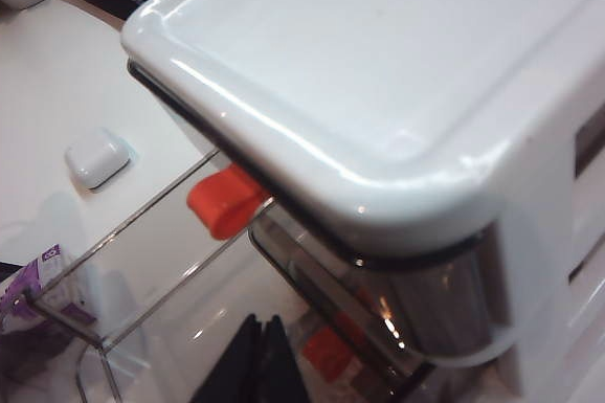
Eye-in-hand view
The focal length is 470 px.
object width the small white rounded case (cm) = 4.7
